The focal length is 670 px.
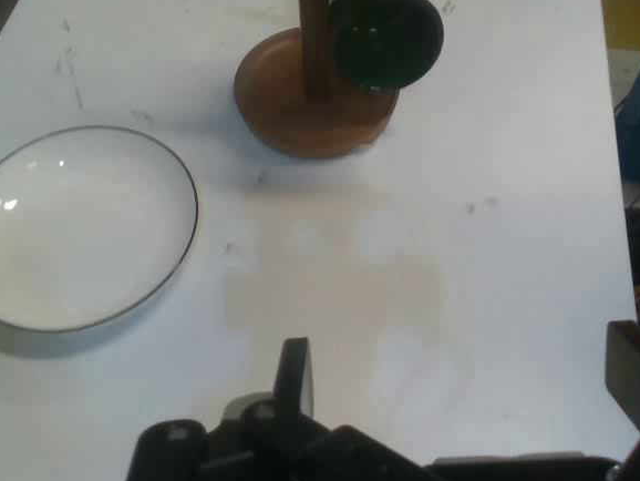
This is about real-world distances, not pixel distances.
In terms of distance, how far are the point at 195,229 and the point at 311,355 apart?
0.136 m

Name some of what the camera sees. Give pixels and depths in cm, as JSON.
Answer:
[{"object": "green mug", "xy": [383, 27], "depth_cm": 49.5}, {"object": "white plate", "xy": [79, 228], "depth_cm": 54.1}]

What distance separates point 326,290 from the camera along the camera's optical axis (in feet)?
1.696

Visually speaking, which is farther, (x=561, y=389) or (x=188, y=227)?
(x=188, y=227)

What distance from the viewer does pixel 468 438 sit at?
46.2 cm

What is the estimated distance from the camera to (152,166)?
22.27 inches

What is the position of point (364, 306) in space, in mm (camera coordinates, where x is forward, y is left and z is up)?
(510, -34, -50)

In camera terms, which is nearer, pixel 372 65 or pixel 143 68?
pixel 372 65

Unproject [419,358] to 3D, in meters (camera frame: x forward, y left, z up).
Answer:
(0.490, -0.073, -0.087)

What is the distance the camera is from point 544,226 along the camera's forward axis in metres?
0.546

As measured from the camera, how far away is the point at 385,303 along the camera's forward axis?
1.678ft

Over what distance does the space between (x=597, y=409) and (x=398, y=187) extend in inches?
8.99

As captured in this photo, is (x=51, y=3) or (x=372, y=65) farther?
(x=51, y=3)

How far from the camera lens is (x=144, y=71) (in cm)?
63.2

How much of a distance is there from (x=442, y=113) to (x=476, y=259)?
5.99 inches

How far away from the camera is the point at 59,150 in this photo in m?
0.559

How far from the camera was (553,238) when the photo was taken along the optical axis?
54.0cm

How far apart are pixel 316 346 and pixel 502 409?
0.139 meters
